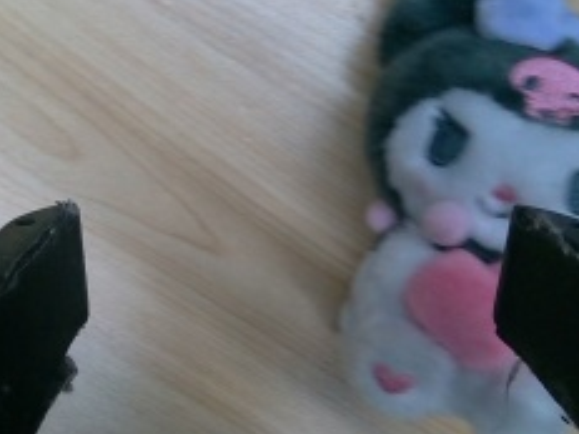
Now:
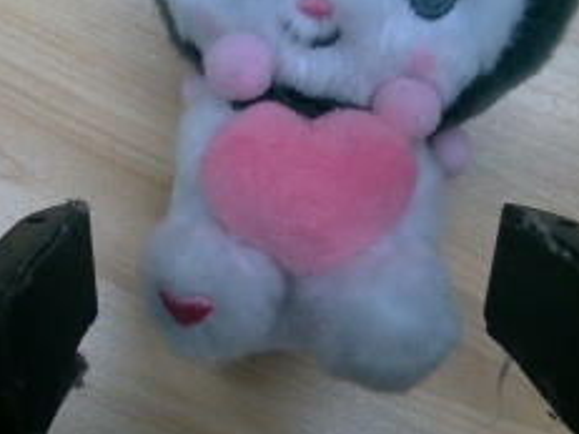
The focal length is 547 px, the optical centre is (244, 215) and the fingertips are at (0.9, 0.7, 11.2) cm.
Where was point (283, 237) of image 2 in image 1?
[472, 346]
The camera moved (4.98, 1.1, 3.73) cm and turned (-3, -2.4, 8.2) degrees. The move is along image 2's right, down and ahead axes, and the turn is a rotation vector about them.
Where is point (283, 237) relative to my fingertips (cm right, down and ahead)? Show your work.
Match in image 1: (472, 346)
Lens distortion: small
Without the rotation = (472, 346) rotated by (3, 2.4, -8.2) degrees = (512, 283)
Parallax in x = 512 − 283 = 229 px
Pixels from centre = 512 − 244 = 268 px
Depth = (focal length × move right − pixels from centre × move ahead) ÷ parallax = (547 × 4.98 − 268 × 3.73) ÷ 229 = (2724.06 − 999.64) ÷ 229 = 1724.42 ÷ 229 = 7.5 cm
Right of the camera = (x − centre x) × depth ÷ focal length = (283 − 244) × 7.5 ÷ 547 = 0.5 cm
Down from the camera = (y − centre y) × depth ÷ focal length = (237 − 215) × 7.5 ÷ 547 = 0.3 cm
Offset = (right, down, depth) − fingertips = (0.5, 0.3, 7.5) − (0.9, 0.7, 11.2) = (-0.4, -0.4, -3.7) cm
Between the fingers? maybe
